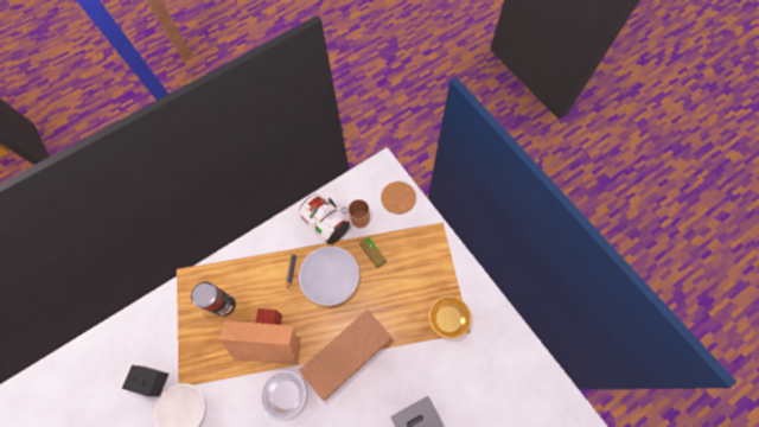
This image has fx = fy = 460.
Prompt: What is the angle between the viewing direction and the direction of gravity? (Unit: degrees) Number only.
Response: 21

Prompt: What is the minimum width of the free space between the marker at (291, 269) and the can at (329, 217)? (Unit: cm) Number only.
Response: 7.3

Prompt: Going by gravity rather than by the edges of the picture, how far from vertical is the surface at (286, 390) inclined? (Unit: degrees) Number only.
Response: 90

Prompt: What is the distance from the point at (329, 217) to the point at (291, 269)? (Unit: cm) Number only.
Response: 15.5

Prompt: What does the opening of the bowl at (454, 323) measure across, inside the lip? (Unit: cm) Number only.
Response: 8.8

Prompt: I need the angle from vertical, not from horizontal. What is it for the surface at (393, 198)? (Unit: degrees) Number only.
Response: 90

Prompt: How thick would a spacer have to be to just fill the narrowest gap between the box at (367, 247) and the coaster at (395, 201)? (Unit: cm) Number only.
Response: 8.7

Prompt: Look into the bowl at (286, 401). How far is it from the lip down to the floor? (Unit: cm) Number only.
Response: 2.4

